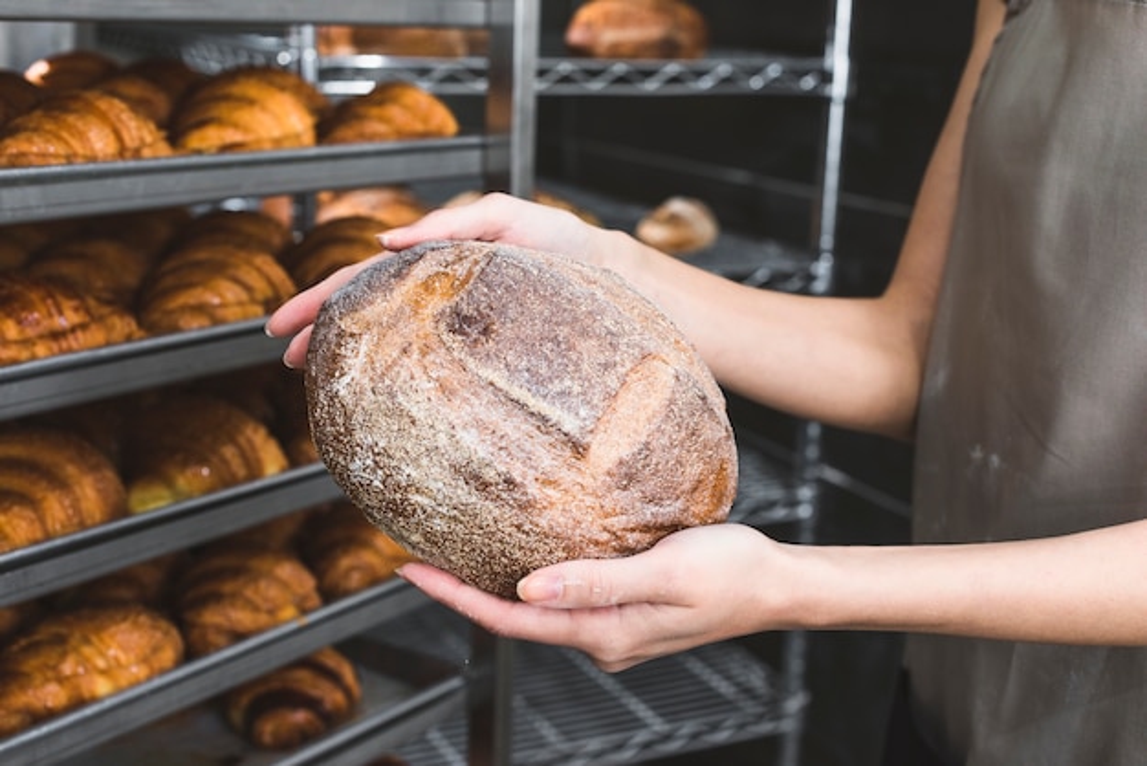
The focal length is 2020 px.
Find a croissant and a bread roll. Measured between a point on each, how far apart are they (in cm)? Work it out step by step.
Croissant: pixel (193, 449), depth ≈ 130.0 cm
Bread roll: pixel (515, 411), depth ≈ 99.3 cm
Offset across the image ≈ 21.9 cm
Depth offset = 130.0 − 99.3 = 30.7 cm
Distance = √(offset across the image² + depth offset²) = √(21.9² + 30.7²) = 37.7 cm
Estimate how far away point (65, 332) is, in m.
1.192
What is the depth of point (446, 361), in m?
1.001
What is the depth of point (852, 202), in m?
1.935
